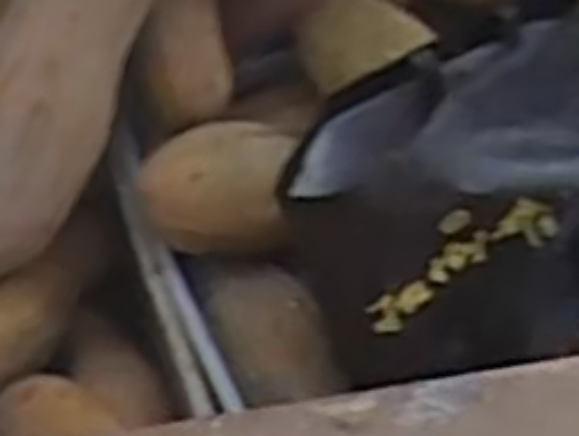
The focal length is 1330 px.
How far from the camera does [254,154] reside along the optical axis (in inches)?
51.63

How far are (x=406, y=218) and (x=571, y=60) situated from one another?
0.221 meters

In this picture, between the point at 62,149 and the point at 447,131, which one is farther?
the point at 62,149

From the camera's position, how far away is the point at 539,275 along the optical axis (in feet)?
4.141

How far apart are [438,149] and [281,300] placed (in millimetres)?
281

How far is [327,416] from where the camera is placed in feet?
4.073

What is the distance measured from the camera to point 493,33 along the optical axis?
1.249 m

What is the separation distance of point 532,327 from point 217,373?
0.293 m

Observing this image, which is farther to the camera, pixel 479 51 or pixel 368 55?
pixel 368 55

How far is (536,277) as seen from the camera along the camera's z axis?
1261 mm

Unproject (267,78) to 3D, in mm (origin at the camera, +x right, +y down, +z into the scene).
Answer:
(-25, -156, 1499)

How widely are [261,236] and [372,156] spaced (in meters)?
0.207

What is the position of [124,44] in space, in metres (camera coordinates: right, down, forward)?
(-0.165, -0.174, 1.323)

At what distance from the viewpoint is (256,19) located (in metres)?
1.429

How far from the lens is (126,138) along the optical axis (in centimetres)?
137.6

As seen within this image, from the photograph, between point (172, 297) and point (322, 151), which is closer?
point (322, 151)

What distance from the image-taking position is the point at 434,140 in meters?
1.138

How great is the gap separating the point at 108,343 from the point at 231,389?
27.5cm

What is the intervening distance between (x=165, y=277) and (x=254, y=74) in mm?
282

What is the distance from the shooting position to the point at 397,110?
1193 mm

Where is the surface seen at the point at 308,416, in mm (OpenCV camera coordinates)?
(17, 183, 1244)
